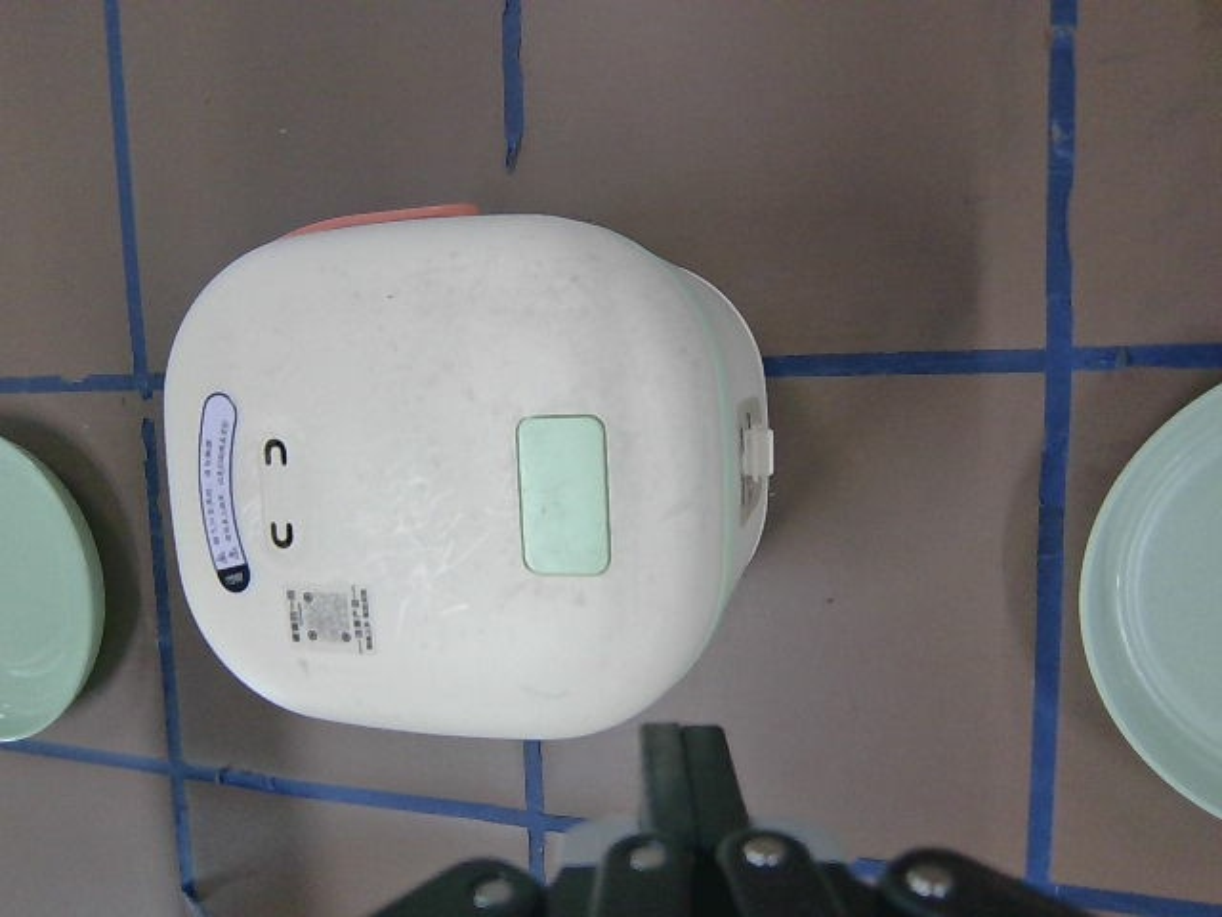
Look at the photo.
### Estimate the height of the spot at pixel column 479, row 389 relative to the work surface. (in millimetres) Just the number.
189

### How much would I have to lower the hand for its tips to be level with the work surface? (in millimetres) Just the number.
267

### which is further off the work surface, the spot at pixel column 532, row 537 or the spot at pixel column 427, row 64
spot at pixel column 532, row 537

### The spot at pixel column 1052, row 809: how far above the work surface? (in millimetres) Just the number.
0

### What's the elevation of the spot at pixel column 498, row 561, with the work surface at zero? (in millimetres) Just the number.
189

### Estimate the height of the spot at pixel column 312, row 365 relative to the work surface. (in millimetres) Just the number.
189

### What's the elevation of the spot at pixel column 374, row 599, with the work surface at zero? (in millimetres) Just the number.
190

